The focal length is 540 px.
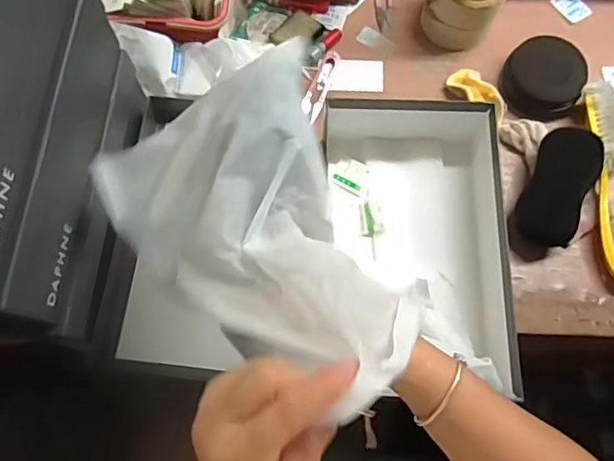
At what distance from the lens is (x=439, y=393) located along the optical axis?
348mm

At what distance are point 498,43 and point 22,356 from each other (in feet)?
3.910

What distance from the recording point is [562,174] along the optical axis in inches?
22.73

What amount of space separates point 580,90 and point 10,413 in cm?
131.4

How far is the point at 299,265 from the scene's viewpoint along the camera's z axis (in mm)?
325

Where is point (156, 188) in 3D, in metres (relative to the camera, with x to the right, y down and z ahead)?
(-0.120, -0.034, 0.431)

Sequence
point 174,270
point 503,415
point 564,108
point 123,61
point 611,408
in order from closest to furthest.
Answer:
point 503,415 → point 174,270 → point 123,61 → point 564,108 → point 611,408

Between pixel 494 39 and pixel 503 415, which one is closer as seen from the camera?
pixel 503 415

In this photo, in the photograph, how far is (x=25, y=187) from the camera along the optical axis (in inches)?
16.22

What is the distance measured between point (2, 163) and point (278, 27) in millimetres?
397

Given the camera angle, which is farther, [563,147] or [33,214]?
[563,147]

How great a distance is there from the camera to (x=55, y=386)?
1.288 m

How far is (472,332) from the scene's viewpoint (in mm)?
561

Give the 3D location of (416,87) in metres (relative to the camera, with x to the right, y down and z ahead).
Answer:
(0.134, -0.175, 0.661)

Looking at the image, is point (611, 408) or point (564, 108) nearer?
point (564, 108)

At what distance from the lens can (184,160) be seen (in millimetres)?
422

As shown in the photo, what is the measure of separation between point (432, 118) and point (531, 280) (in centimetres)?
21.1

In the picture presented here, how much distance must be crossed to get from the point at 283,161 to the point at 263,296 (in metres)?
0.095

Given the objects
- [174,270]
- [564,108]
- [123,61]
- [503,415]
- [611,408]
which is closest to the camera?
[503,415]

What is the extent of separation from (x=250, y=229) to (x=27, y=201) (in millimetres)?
182

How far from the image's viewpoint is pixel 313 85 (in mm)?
650

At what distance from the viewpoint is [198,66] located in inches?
25.14

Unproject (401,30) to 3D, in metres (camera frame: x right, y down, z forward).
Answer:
(0.118, -0.251, 0.677)
